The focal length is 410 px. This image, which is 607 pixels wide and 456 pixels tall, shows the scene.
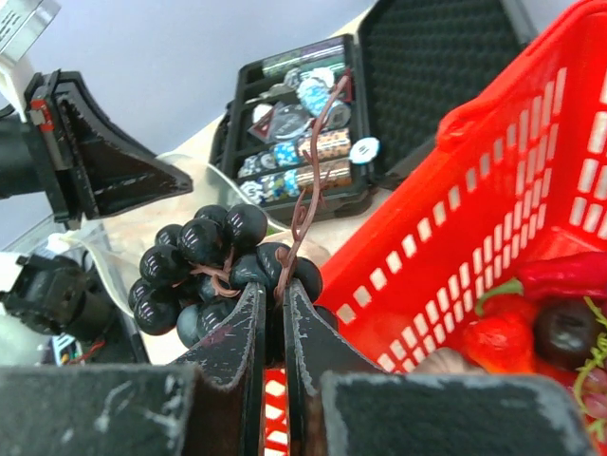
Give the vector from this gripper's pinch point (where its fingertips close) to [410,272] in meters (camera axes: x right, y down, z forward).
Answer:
(0.085, 0.010, 0.146)

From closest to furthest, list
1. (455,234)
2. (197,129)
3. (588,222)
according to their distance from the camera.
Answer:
(455,234), (588,222), (197,129)

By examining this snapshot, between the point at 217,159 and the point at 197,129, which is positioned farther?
the point at 197,129

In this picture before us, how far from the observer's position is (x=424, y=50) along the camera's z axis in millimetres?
525

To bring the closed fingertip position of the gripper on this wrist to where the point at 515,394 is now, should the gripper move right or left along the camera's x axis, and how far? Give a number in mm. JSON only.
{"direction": "right", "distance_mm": 26}

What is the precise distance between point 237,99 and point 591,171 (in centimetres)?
50.7

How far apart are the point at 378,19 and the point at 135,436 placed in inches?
28.21

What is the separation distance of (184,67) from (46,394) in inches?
31.21

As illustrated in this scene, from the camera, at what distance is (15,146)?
26.6 centimetres

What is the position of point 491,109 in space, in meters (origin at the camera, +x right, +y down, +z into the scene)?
(0.121, -0.076, 0.268)

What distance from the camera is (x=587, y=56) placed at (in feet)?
0.97

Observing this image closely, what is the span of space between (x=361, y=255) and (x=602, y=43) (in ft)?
0.74

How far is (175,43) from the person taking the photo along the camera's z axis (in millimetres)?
703

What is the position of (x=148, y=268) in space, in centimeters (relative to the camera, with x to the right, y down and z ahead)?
(-6.3, 1.6, 16.4)

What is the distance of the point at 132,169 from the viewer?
12.16 inches

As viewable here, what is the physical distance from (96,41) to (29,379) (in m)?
0.74

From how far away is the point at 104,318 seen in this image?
55.8 centimetres

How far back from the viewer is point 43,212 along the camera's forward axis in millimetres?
761

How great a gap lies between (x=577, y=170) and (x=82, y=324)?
0.59m

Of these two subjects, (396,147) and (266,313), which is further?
(396,147)

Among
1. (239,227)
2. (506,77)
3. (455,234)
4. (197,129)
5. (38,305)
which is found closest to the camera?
(239,227)

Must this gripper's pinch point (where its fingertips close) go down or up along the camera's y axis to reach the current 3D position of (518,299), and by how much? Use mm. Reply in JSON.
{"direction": "down", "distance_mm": 47}

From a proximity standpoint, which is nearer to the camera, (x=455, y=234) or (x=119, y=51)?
(x=455, y=234)

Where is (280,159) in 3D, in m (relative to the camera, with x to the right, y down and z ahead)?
(-0.032, -0.093, 0.558)

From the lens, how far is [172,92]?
2.468ft

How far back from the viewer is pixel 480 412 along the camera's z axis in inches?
1.27

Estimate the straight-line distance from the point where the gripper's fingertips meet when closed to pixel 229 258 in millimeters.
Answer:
27
